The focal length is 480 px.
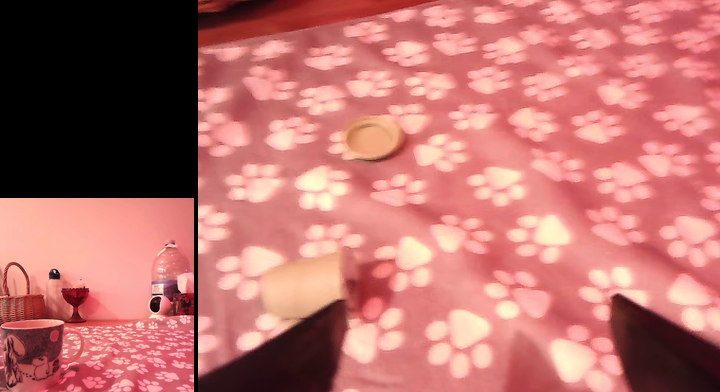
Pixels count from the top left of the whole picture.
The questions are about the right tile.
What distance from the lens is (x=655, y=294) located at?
0.795 ft

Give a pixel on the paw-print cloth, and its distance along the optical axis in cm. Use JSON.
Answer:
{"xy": [560, 138], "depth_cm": 32.2}

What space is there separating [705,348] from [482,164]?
216mm

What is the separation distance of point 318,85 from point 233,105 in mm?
60

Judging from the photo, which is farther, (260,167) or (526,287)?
(260,167)

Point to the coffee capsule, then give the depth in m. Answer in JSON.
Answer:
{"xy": [305, 284], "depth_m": 0.214}

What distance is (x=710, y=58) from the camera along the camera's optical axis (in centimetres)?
38.4

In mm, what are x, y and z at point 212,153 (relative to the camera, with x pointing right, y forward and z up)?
(-154, 300, 26)

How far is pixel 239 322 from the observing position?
228 mm

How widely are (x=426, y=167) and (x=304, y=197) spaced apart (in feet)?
0.247

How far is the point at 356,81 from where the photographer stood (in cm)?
35.7

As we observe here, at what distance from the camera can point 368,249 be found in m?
0.258

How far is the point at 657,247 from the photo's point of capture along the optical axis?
10.41 inches

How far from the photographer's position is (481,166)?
0.301m

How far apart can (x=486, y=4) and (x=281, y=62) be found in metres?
0.187

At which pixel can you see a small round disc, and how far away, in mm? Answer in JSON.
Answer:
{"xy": [373, 138], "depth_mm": 313}

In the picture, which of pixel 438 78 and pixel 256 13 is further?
pixel 256 13

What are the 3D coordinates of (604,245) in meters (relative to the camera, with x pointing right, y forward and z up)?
(0.080, 0.262, -0.027)

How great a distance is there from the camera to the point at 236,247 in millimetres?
257

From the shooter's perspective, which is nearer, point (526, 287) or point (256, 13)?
point (526, 287)
